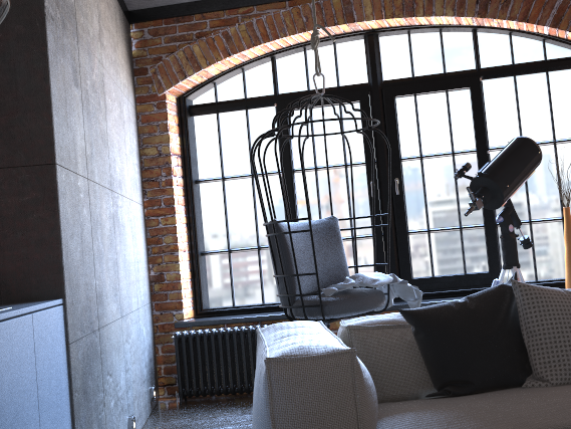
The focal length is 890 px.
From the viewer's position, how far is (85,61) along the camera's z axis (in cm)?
427

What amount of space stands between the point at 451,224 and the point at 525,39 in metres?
9.68

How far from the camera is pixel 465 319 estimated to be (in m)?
3.09

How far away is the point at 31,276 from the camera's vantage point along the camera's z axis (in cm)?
336

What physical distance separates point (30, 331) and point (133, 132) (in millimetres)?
3352

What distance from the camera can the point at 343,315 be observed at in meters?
4.40

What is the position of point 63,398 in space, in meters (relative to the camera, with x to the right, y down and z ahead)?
(-0.78, 0.65, 3.24)

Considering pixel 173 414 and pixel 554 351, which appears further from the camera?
pixel 173 414

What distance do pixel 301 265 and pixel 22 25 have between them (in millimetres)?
1854

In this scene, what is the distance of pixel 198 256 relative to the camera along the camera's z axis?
6463 millimetres

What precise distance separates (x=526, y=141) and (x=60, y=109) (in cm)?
268

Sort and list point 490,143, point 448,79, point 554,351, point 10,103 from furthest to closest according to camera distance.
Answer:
point 490,143, point 448,79, point 10,103, point 554,351

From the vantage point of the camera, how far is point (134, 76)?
20.9 ft

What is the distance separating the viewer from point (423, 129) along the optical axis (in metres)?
43.5

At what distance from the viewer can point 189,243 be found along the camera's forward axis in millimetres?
6468

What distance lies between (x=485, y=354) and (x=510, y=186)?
6.46ft

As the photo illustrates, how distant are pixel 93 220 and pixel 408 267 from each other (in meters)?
2.65

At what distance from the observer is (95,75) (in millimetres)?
4548

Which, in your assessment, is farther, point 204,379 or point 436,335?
point 204,379

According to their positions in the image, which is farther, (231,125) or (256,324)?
(231,125)

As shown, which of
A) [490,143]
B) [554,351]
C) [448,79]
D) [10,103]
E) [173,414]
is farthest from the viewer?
[490,143]

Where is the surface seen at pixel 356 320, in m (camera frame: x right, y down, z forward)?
(0.27, 0.40, 3.38)

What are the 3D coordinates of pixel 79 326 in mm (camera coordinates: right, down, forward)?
(-806, 437, 3592)
